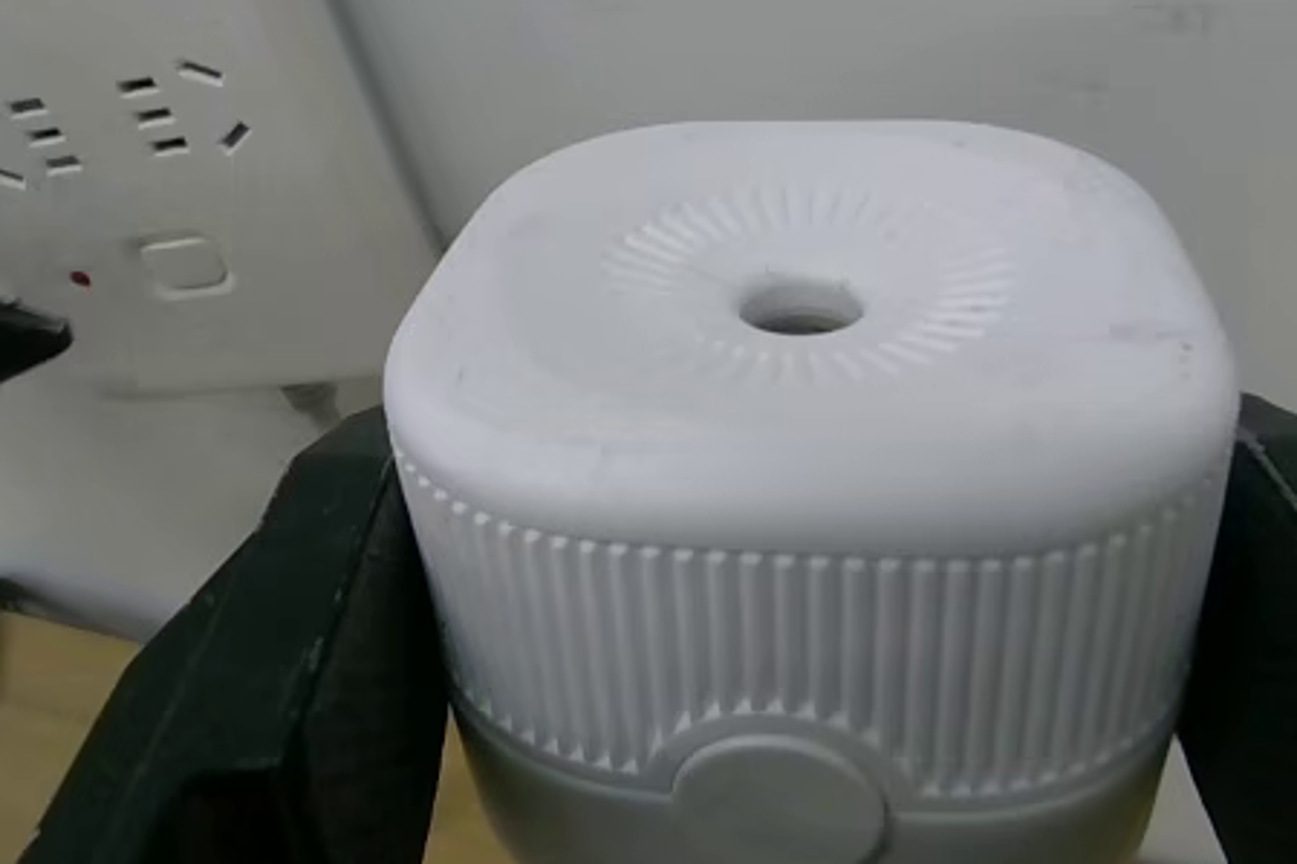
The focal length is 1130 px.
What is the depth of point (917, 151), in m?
0.10
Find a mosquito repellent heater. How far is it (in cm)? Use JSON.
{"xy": [813, 437], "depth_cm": 6.4}
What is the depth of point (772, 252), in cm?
8.8
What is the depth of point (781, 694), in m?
0.07
